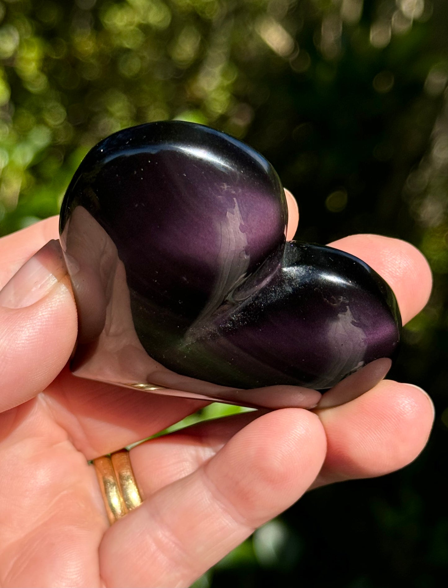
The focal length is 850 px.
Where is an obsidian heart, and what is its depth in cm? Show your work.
Location: (209, 271)
Edge pixels: (68, 194), (387, 363)
Span in pixels = √((387 − 68)² + (363 − 194)²) = 361 px
True span ≈ 6.8 cm
Distance from the camera = focal length × true span / span in pixels = 850 × 6.8 / 361 = 16.0 cm
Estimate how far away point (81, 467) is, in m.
0.186
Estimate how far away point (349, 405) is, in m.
0.174
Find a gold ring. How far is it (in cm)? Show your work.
Location: (117, 484)
Edge pixels: (112, 453), (122, 515)
Span in pixels = √((122 − 112)² + (515 − 453)²) = 63 px
True span ≈ 1.4 cm
Distance from the camera = focal length × true span / span in pixels = 850 × 1.4 / 63 = 18.9 cm
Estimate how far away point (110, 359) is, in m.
0.169
